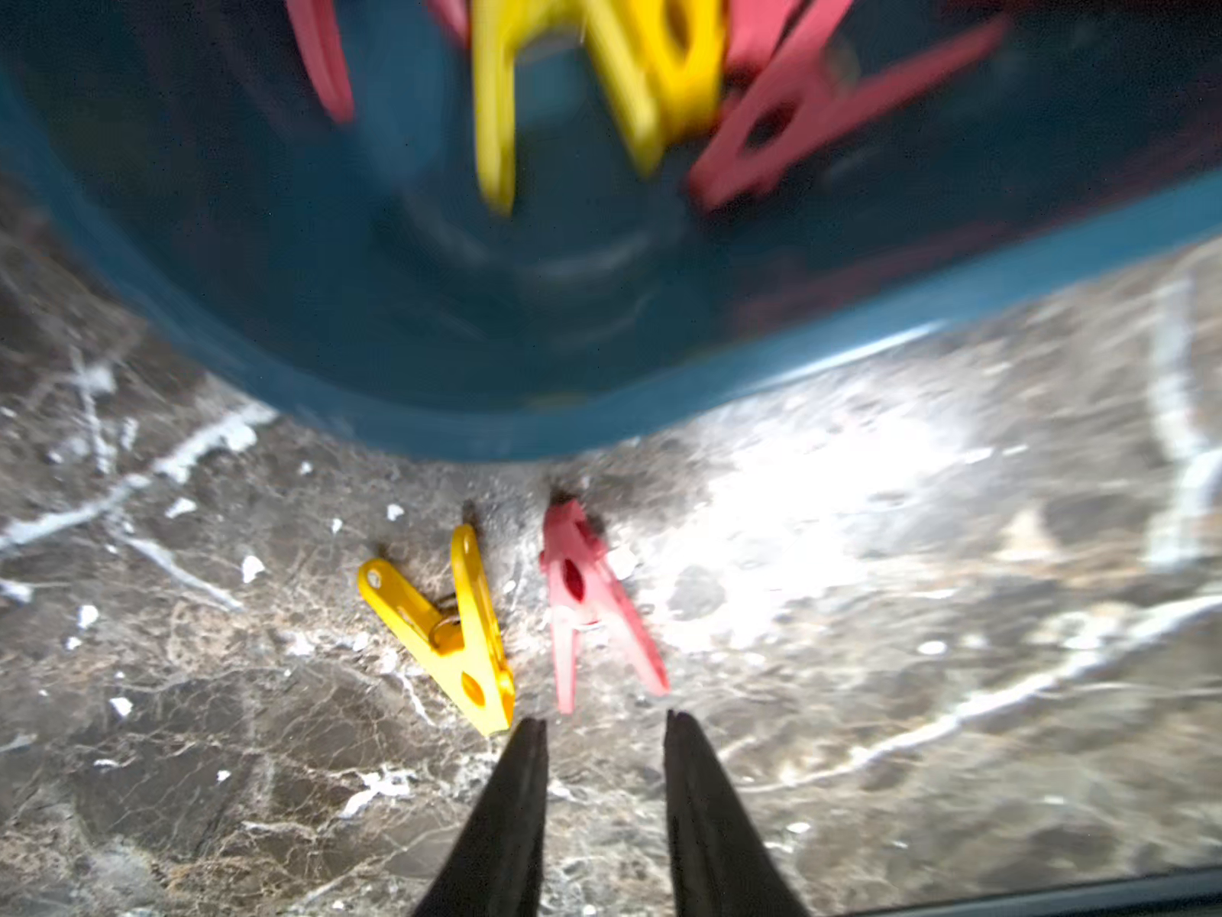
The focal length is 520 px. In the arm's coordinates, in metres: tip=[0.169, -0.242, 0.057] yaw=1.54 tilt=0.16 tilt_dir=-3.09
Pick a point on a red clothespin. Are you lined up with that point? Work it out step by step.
Red clothespin: at (588, 597)
Spot straight below the gripper: (600, 617)
Gap right in the picture ≈ -0.003 m
Gap up in the picture ≈ 0.006 m
Picture right, in the arm's axes = (cos(yaw), sin(yaw)) = (cos(1.54), sin(1.54)) = (0.031, 1.000)
Picture up, in the arm's axes = (-sin(yaw), cos(yaw)) = (-1.000, 0.031)
Move = gap right · picture right + gap up · picture up = -0.003 · (0.031, 1.000) + 0.006 · (-1.000, 0.031) = (-0.006, -0.003) m
Goal = tip + move = (0.169, -0.242) + (-0.006, -0.003) = (0.163, -0.245) m
Length of the move = √((-0.006)² + (-0.003)²) = 0.007 m
Lined up (within 0.02 m)? 0.007 < 0.02, so yes
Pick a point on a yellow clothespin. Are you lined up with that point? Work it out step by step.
Yellow clothespin: at (455, 647)
Spot straight below the gripper: (600, 617)
Gap right in the picture ≈ -0.039 m
Gap up in the picture ≈ -0.010 m
Picture right, in the arm's axes = (cos(yaw), sin(yaw)) = (cos(1.54), sin(1.54)) = (0.031, 1.000)
Picture up, in the arm's axes = (-sin(yaw), cos(yaw)) = (-1.000, 0.031)
Move = gap right · picture right + gap up · picture up = -0.039 · (0.031, 1.000) + (-0.010) · (-1.000, 0.031) = (0.009, -0.039) m
Goal = tip + move = (0.169, -0.242) + (0.009, -0.039) = (0.178, -0.281) m
Length of the move = √(0.009² + (-0.039)²) = 0.040 m
Lined up (within 0.02 m)? 0.040 ≥ 0.02, so no
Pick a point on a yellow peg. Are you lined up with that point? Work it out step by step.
Yellow peg: at (690, 97)
Spot straight below the gripper: (600, 617)
Gap right in the picture ≈ 0.016 m
Gap up in the picture ≈ 0.105 m
Picture right, in the arm's axes = (cos(yaw), sin(yaw)) = (cos(1.54), sin(1.54)) = (0.031, 1.000)
Picture up, in the arm's axes = (-sin(yaw), cos(yaw)) = (-1.000, 0.031)
Move = gap right · picture right + gap up · picture up = 0.016 · (0.031, 1.000) + 0.105 · (-1.000, 0.031) = (-0.105, 0.019) m
Goal = tip + move = (0.169, -0.242) + (-0.105, 0.019) = (0.064, -0.223) m
Length of the move = √((-0.105)² + 0.019²) = 0.107 m
Lined up (within 0.02 m)? 0.107 ≥ 0.02, so no
